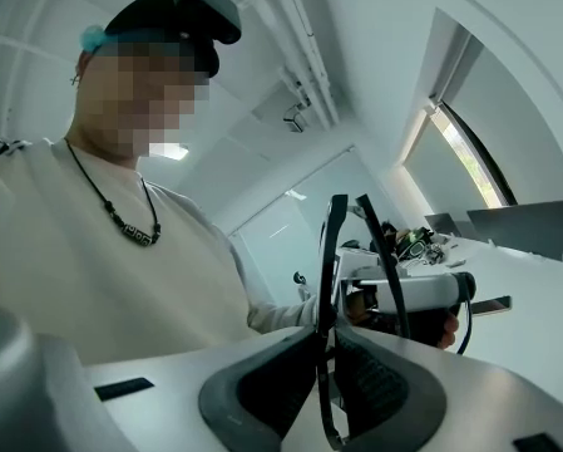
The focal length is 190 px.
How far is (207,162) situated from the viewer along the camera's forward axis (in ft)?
10.367

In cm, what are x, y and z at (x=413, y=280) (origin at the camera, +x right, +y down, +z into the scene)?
(10.0, 4.3, 12.0)

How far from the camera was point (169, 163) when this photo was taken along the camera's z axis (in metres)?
2.879

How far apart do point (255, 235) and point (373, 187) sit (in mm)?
1841

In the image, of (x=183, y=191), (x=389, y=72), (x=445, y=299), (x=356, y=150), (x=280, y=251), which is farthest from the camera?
(x=183, y=191)

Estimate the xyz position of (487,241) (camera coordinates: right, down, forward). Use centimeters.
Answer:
(118.0, 8.4, 69.7)

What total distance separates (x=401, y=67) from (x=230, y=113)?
2.416 metres

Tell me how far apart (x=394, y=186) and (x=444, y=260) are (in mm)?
1445

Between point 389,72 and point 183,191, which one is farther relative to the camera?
point 183,191

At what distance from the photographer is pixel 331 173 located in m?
2.482

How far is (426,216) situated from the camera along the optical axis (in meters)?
1.709

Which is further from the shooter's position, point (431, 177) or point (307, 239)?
point (307, 239)

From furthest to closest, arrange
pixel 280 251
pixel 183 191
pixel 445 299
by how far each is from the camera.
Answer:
pixel 183 191, pixel 280 251, pixel 445 299

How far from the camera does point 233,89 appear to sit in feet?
7.324

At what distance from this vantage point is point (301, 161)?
2627 mm

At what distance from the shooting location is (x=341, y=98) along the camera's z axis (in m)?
2.393

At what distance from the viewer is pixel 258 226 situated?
2.889 metres

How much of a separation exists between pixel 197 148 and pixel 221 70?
1317 millimetres

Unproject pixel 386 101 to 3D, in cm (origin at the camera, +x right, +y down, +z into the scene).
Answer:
(78.8, -101.9, 119.7)

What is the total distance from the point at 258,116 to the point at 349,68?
66.13 inches

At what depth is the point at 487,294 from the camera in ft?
1.449

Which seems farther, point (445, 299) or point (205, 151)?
point (205, 151)

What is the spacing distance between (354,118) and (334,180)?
0.959 m
